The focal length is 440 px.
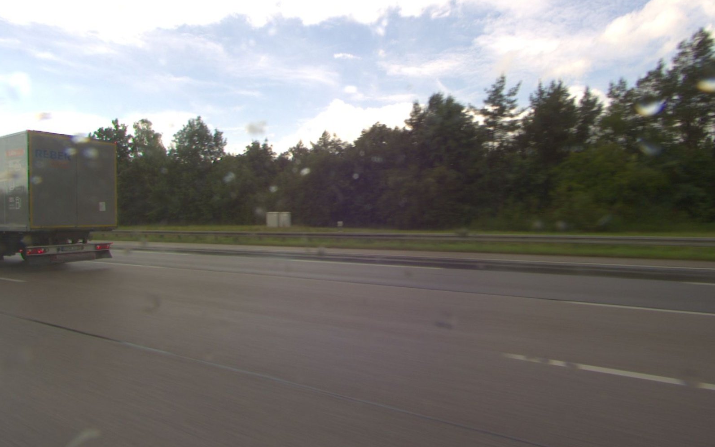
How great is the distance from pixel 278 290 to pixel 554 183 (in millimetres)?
29274

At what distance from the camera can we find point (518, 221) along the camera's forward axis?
2939cm

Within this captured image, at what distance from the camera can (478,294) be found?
872cm

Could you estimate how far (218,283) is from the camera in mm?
10230

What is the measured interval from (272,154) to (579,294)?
50.7 m

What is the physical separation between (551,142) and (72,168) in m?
31.1

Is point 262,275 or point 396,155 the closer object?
point 262,275

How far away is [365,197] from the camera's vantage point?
126 ft

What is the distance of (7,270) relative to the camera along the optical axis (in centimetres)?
1176

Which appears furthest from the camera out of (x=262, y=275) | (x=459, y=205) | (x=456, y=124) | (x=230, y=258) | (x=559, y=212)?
(x=456, y=124)

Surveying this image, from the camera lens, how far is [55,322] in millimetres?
6568

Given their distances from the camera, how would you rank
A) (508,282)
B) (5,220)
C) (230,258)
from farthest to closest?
(230,258) → (5,220) → (508,282)

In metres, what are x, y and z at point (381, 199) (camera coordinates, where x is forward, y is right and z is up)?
(38.26, 2.10, 2.05)

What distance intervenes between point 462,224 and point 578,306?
2499 cm

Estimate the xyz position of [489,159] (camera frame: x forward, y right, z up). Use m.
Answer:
(37.75, 11.41, 5.25)

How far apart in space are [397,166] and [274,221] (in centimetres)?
1188

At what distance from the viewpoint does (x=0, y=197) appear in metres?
13.8

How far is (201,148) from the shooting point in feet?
163

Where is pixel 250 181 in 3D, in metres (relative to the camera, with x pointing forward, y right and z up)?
(46.11, -11.18, 4.23)

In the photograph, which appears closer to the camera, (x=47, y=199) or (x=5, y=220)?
(x=47, y=199)

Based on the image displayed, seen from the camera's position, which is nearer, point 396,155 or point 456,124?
point 456,124

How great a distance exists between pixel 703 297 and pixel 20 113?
15290mm

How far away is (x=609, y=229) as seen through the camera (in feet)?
88.3
